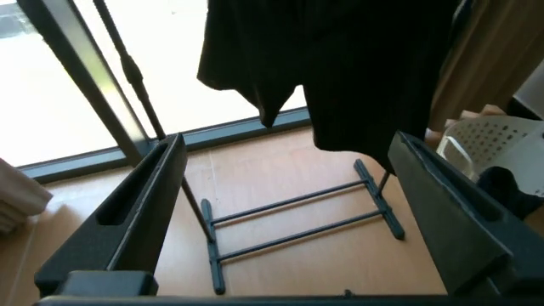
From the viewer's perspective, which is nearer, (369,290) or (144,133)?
(369,290)

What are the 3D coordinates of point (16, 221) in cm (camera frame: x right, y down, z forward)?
(-110.8, 29.8, 121.6)

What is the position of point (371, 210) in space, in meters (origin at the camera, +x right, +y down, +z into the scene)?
(0.450, 0.249, 1.218)

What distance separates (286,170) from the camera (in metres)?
1.348

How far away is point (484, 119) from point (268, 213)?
99.1 centimetres

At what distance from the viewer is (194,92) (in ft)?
4.630

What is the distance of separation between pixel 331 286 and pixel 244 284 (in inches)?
12.86

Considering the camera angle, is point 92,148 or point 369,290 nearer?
point 369,290

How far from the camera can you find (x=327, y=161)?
1.367 m

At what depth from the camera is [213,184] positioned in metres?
1.316

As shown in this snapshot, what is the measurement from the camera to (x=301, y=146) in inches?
56.56

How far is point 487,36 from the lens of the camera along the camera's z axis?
1053 millimetres

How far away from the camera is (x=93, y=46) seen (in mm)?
1000

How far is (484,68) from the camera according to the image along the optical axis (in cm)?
117.6

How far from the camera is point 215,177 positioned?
134.0 cm

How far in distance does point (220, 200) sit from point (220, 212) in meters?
0.061

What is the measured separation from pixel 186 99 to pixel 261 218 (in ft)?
2.355

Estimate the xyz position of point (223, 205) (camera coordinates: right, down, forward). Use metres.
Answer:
(-0.204, 0.231, 1.243)

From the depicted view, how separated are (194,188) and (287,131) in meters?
0.569

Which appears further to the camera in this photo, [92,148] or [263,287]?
[92,148]

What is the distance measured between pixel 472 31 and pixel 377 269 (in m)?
0.975
